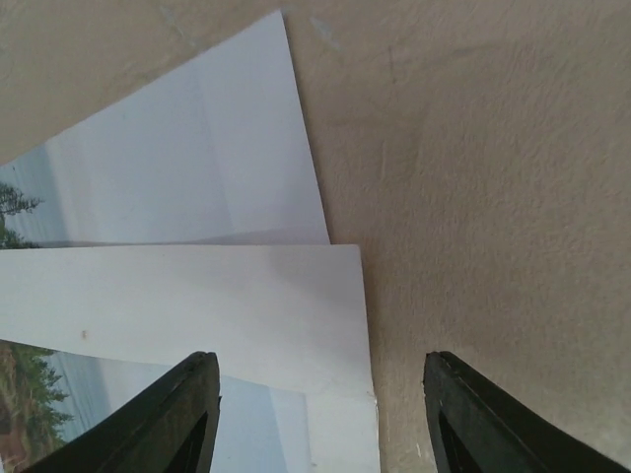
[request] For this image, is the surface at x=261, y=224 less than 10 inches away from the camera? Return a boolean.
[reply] true
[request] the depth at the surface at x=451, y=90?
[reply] approx. 3.9 inches
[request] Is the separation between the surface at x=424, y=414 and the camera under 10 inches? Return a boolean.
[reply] true
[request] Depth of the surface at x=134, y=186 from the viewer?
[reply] approx. 6.2 inches
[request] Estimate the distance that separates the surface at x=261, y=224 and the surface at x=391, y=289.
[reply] approx. 1.9 inches
